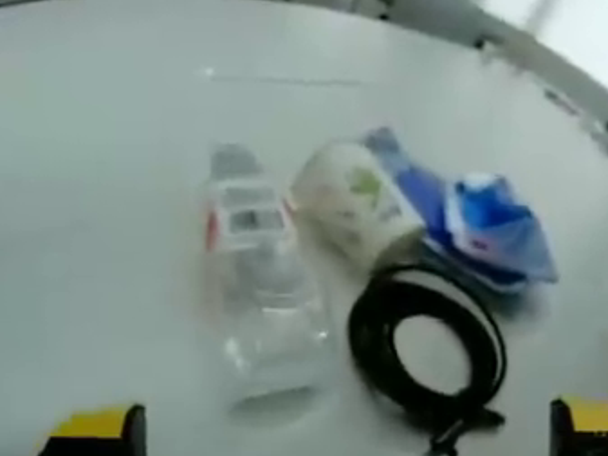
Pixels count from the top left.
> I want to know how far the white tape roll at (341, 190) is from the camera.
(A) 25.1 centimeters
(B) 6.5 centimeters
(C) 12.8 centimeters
A
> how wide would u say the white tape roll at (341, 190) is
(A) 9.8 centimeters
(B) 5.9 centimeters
B
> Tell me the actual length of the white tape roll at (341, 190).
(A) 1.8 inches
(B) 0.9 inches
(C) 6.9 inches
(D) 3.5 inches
D
